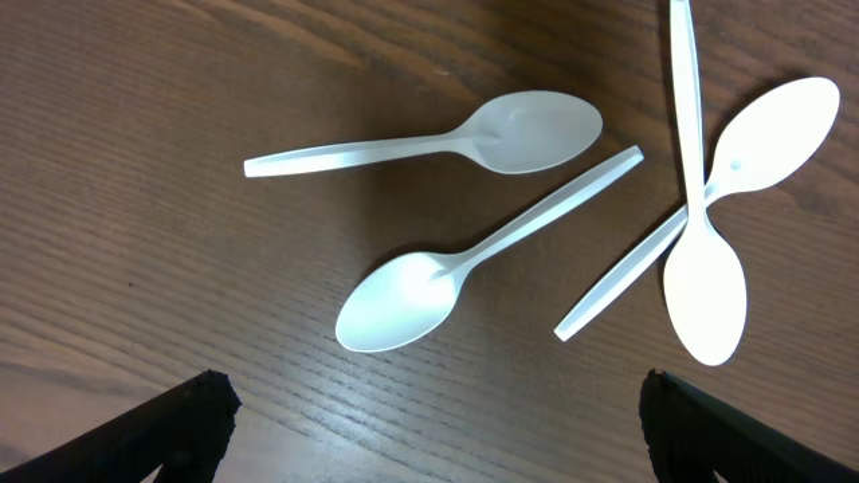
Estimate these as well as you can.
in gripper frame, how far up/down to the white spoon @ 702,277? 1.3 inches down
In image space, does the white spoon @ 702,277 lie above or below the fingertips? above
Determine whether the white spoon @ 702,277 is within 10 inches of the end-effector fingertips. yes
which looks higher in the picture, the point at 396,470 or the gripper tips the gripper tips
